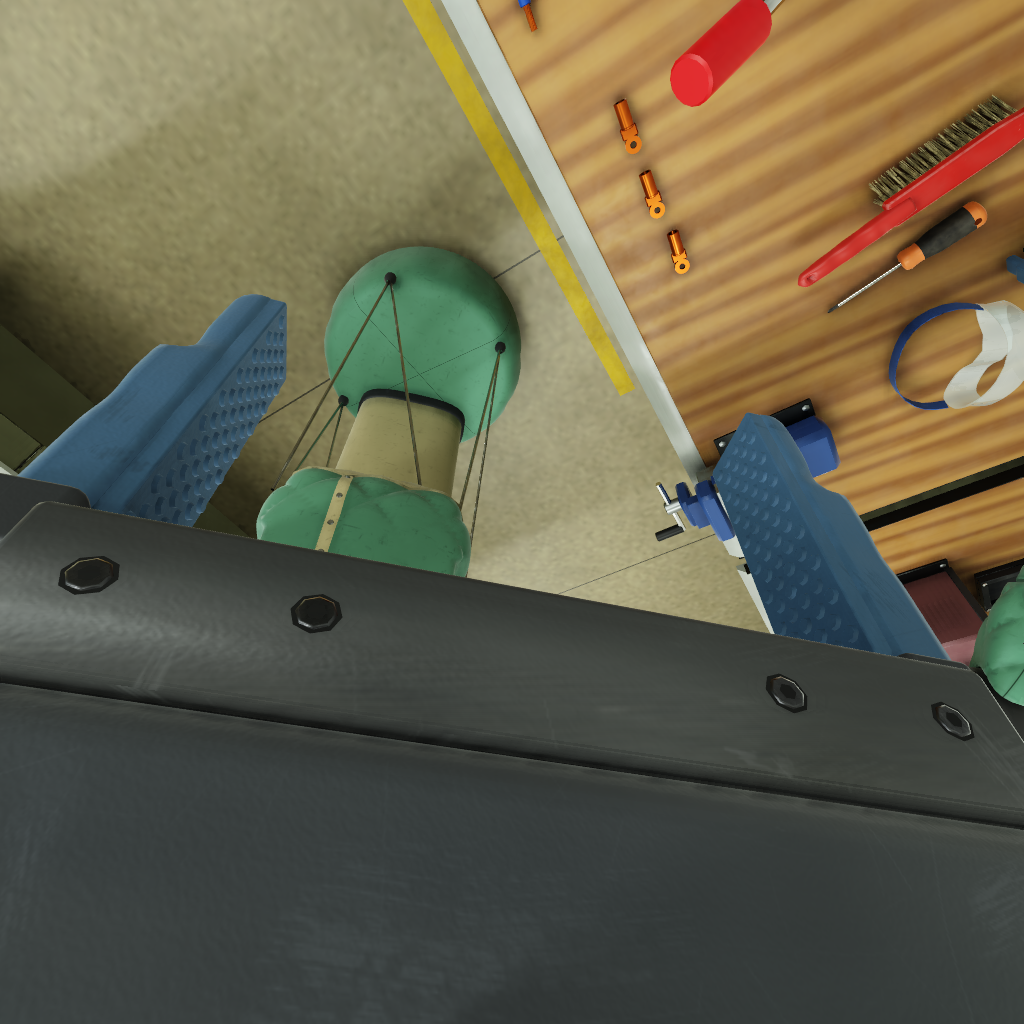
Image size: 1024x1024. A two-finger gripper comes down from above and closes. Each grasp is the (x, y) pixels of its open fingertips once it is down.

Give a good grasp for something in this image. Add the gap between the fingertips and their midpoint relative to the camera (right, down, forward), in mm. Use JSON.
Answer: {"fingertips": [[627, 204], [675, 181]], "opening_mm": 65, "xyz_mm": [181, -414, 793]}

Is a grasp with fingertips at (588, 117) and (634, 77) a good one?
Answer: No

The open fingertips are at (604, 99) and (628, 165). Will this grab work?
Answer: No

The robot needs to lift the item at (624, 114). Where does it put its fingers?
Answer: [[604, 140], [648, 105]]

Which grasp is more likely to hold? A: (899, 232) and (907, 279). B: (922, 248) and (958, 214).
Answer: A

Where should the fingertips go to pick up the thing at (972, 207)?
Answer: [[912, 224], [930, 263]]

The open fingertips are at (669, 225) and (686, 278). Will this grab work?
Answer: Yes

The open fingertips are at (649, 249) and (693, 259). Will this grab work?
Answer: No

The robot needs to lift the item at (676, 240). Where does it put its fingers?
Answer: [[656, 260], [697, 238]]

